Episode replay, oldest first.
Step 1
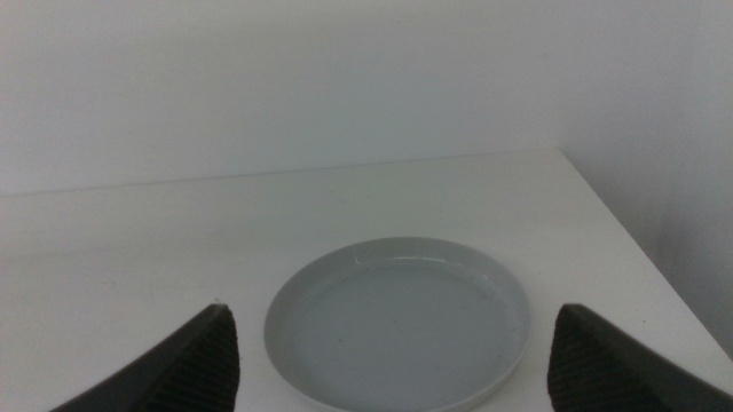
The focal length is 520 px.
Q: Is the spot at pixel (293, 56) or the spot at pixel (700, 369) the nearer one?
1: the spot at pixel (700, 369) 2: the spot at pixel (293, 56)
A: 1
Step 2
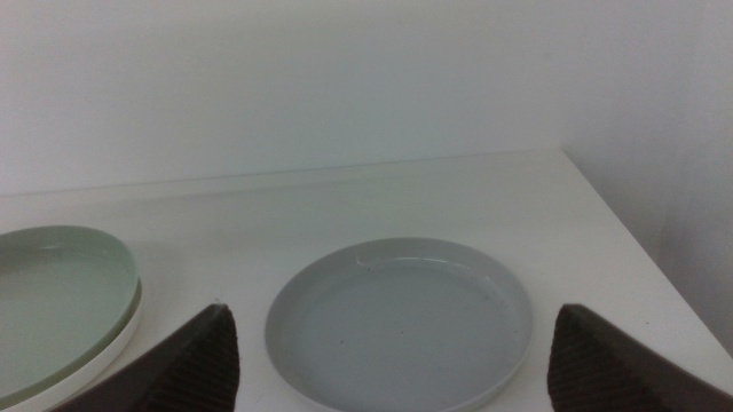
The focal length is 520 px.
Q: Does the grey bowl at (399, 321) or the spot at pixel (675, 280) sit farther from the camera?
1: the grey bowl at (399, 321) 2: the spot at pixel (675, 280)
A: 2
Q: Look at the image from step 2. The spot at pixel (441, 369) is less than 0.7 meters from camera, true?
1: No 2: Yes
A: 2
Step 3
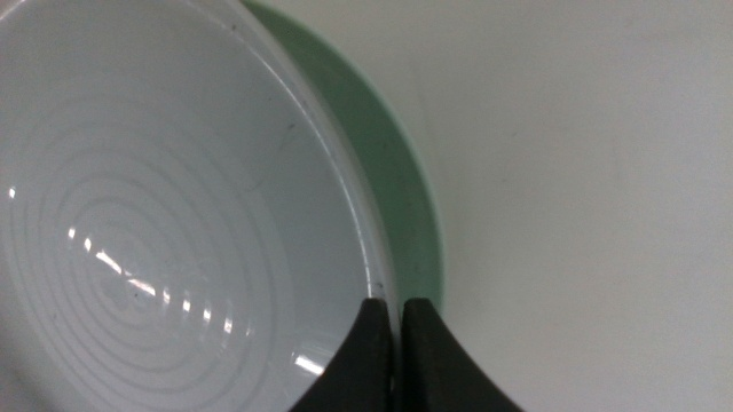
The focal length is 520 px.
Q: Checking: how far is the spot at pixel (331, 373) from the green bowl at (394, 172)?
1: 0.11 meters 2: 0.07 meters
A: 1
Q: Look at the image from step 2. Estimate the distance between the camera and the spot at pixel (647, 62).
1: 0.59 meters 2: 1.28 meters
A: 1
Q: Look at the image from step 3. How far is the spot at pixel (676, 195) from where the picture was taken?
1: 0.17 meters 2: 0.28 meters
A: 1
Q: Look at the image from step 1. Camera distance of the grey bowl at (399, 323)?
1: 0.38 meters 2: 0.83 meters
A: 1
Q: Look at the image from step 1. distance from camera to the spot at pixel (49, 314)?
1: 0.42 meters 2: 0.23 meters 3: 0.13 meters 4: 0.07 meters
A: 1
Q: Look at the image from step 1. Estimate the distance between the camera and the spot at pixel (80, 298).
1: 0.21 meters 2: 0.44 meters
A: 2
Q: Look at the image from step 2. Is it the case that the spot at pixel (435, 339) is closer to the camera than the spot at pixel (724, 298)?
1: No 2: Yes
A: 2
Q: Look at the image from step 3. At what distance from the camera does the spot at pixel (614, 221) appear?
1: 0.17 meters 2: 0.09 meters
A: 1
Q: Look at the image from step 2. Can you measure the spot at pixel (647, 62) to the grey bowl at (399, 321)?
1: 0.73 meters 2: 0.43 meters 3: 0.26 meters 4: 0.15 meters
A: 2
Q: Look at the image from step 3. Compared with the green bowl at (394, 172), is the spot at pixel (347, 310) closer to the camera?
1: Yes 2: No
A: 1
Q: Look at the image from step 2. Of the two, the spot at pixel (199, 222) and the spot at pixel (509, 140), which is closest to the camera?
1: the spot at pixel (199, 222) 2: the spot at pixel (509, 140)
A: 1
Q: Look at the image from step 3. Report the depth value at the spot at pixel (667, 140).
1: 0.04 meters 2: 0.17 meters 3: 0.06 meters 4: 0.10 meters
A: 2
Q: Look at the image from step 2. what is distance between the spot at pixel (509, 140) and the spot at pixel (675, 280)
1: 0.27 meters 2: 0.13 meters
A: 1
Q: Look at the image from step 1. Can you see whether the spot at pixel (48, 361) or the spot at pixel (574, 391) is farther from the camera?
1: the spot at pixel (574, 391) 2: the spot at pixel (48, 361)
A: 2
